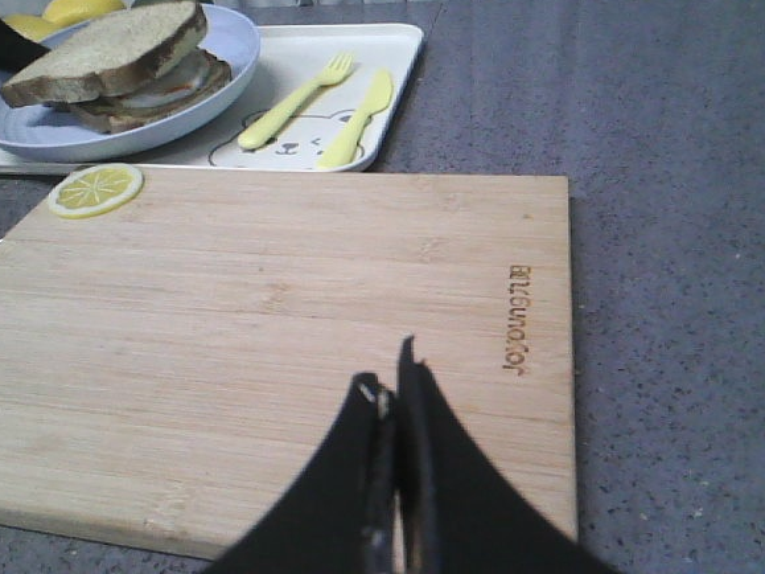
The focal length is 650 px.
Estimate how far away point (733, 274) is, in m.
0.329
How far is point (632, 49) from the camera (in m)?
0.559
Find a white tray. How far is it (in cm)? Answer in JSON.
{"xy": [296, 50], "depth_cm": 61.9}
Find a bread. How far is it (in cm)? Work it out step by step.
Pixel: (126, 48)
Edge pixels: (7, 102), (204, 15)
Size in the image = sqrt((204 - 7)**2 + (102 - 15)**2) = 215 px
Real size ~ 15.5 cm
Depth = focal length * real size / size in the image = 650 * 15.5 / 215 = 46.9 cm
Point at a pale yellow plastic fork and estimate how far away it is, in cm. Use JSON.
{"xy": [255, 136], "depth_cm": 47.7}
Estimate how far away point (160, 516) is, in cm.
23.8
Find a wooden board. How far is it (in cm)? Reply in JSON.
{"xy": [164, 348], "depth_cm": 30.5}
